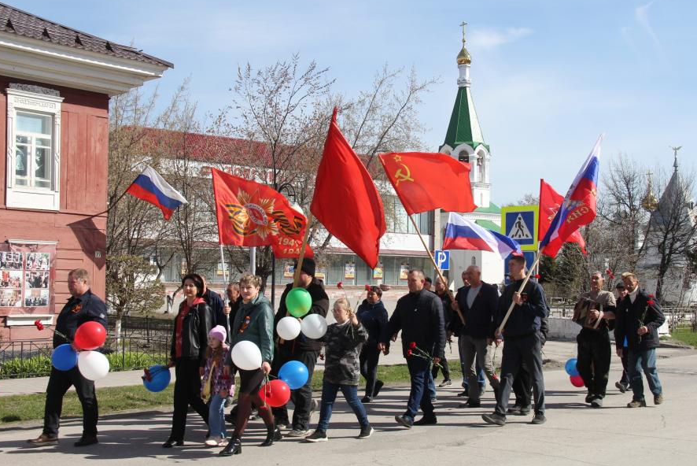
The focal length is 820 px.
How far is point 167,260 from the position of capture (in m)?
31.3

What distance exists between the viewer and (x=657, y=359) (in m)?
19.7

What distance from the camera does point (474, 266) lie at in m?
11.6

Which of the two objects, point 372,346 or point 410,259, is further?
point 410,259

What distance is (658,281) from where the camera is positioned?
47188mm

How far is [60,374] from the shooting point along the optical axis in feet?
28.0

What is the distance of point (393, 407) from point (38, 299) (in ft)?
31.9

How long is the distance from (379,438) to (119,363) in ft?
27.6

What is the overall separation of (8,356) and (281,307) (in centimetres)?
916

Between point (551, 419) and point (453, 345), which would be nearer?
point (551, 419)

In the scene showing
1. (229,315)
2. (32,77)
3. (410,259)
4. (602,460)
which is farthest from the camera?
(410,259)

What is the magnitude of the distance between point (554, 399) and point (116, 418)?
630 centimetres

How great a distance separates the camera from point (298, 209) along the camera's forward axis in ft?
40.9

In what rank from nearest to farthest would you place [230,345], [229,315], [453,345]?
[230,345] → [229,315] → [453,345]

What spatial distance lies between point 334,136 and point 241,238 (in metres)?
2.43

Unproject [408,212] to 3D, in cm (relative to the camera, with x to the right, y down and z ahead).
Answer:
(83, -29, 1129)

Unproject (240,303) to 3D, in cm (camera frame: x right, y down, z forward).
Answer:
(-137, 89, 1044)

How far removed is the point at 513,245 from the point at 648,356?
4.15m

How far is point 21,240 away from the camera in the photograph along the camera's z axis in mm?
17451

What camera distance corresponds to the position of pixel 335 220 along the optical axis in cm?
995

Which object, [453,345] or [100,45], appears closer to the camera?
[100,45]

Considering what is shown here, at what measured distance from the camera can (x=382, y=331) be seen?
1001cm

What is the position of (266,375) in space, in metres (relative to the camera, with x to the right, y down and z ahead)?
(-0.83, 1.44, 8.27)
